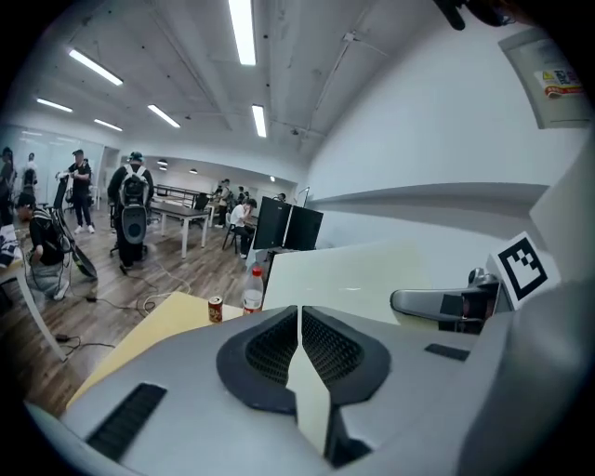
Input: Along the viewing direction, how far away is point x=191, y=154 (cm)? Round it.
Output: 359 centimetres
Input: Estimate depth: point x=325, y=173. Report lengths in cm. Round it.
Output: 227 centimetres
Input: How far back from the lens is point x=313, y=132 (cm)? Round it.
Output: 276 centimetres
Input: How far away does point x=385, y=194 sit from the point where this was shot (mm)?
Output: 934 millimetres
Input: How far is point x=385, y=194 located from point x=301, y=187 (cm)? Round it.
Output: 369 centimetres
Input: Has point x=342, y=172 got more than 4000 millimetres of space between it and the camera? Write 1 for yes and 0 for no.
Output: 0
